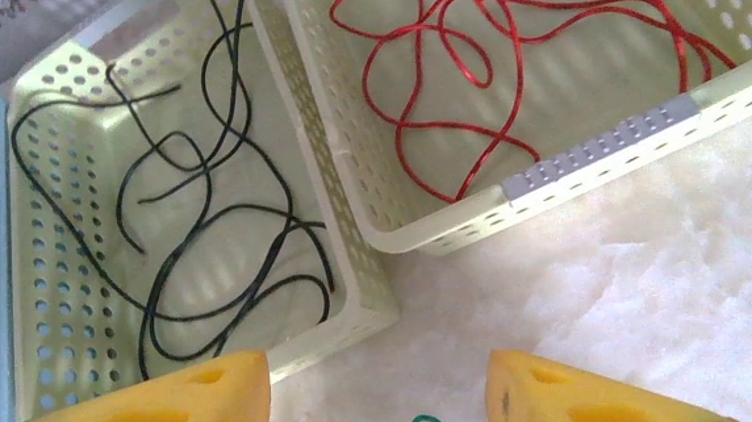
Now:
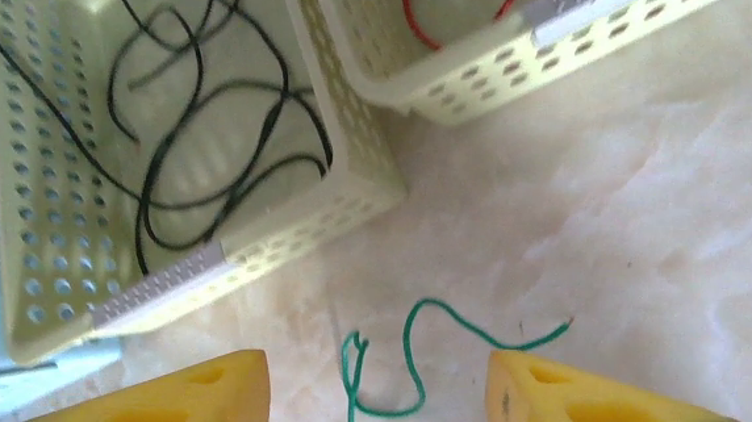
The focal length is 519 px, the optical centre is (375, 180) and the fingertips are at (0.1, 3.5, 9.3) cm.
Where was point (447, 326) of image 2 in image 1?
out of view
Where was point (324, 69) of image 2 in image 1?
[333, 209]
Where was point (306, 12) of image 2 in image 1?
[317, 158]
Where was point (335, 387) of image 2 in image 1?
out of view
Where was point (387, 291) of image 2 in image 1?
[382, 404]
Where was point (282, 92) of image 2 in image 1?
[286, 216]
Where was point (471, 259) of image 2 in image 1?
[458, 376]
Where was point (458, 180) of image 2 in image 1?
[445, 303]
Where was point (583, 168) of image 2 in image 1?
[551, 297]
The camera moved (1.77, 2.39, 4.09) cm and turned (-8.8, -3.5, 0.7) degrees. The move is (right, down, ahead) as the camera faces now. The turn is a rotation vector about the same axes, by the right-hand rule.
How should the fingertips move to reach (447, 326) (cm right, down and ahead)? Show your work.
In image 1: out of view, so can't triangulate
Depth ≈ 24.4 cm
Right of the camera = (x - centre x) × depth / focal length = (447 - 375) × 24.4 / 519 = 3.4 cm
Down from the camera = (y - centre y) × depth / focal length = (326 - 180) × 24.4 / 519 = 6.9 cm
Offset = (right, down, depth) - fingertips = (3.4, 6.9, 24.4) - (0.1, 3.5, 9.3) = (3.3, 3.4, 15.1) cm
Between the fingers? no
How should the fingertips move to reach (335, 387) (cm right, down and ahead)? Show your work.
In image 1: out of view, so can't triangulate
Depth ≈ 26.3 cm
Right of the camera = (x - centre x) × depth / focal length = (335 - 375) × 26.3 / 519 = -2.0 cm
Down from the camera = (y - centre y) × depth / focal length = (387 - 180) × 26.3 / 519 = 10.5 cm
Offset = (right, down, depth) - fingertips = (-2.0, 10.5, 26.3) - (0.1, 3.5, 9.3) = (-2.1, 7.0, 17.0) cm
Between the fingers? no
